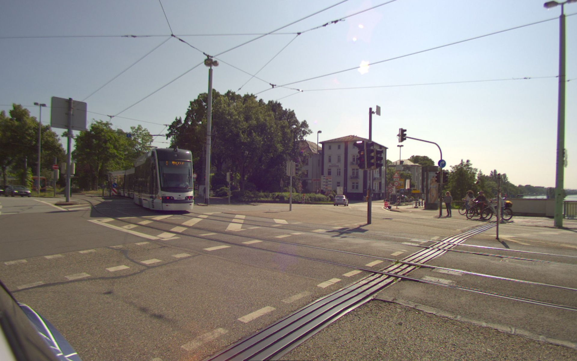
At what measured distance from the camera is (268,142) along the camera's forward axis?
117 ft

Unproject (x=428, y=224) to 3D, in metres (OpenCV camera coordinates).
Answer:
(6.58, 2.00, 13.64)

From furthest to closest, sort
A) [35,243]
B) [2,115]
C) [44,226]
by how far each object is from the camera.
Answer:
[2,115], [44,226], [35,243]

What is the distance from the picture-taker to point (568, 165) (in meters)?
14.3

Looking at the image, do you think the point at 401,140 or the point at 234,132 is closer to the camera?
the point at 401,140

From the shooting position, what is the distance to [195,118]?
192 feet

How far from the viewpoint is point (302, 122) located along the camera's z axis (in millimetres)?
62179

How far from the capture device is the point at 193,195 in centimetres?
1605

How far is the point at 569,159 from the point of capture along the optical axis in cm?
1439

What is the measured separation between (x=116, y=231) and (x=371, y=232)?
857cm

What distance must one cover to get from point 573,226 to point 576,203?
4.36 metres

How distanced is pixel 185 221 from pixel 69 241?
539 centimetres

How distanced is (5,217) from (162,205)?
8425 millimetres

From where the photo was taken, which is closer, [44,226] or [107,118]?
[44,226]

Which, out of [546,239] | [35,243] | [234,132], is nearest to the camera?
[35,243]

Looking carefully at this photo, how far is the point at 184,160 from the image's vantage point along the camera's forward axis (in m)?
16.6

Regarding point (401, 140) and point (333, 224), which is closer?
point (333, 224)

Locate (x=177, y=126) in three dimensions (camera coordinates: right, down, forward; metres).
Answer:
(-19.48, -9.33, 54.60)

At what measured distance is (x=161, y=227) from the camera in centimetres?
1127

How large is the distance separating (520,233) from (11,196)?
49.0 meters

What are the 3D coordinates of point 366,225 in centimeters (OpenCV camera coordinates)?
(344, 187, 1252)

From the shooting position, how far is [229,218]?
1534 cm

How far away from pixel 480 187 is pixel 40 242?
5296 cm
